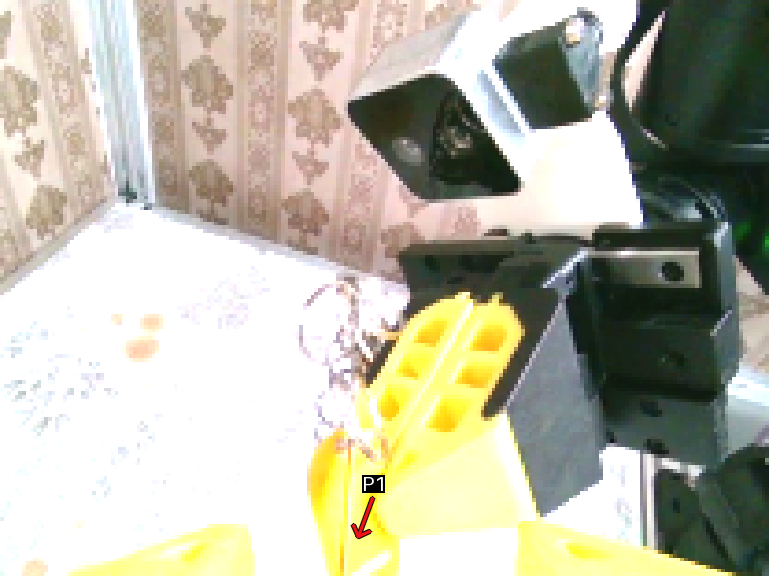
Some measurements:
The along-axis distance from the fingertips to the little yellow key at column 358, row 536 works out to 0.032 m.
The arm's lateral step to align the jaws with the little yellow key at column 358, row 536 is 0.006 m left.
